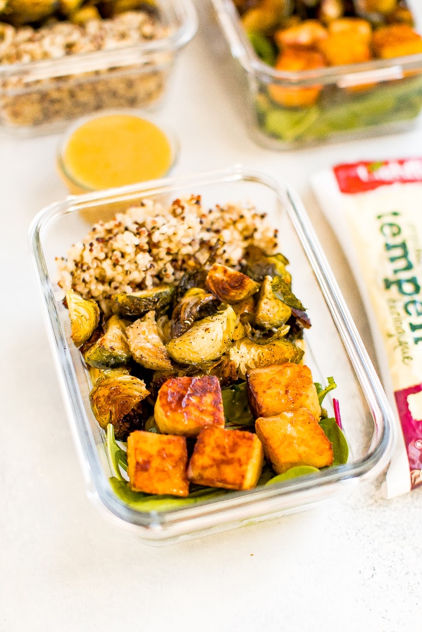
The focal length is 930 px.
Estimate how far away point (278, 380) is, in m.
0.466
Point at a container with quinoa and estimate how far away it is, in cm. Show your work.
Position in the image: (203, 354)
Opposite edges: (104, 192), (294, 506)
Span in pixels = √((294 - 104)² + (506 - 192)²) = 367 px
Actual span ≈ 19.0 cm
Depth = focal length × actual span / span in pixels = 930 × 19.0 / 367 = 48.1 cm
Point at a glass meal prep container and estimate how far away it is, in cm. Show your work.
Position in the image: (319, 355)
Opposite edges: (99, 193), (327, 496)
Span in pixels = √((327 - 99)² + (496 - 193)²) = 379 px
Actual span ≈ 20.1 cm
Depth = focal length × actual span / span in pixels = 930 × 20.1 / 379 = 49.3 cm
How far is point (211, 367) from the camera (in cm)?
47.5
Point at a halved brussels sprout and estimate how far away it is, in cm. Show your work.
Position in the image: (263, 354)
Opposite edges: (229, 356), (302, 351)
Span in pixels = √((302 - 229)² + (356 - 351)²) = 73 px
Actual span ≈ 3.8 cm
Depth = focal length × actual span / span in pixels = 930 × 3.8 / 73 = 48.4 cm
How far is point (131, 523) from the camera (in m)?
0.433
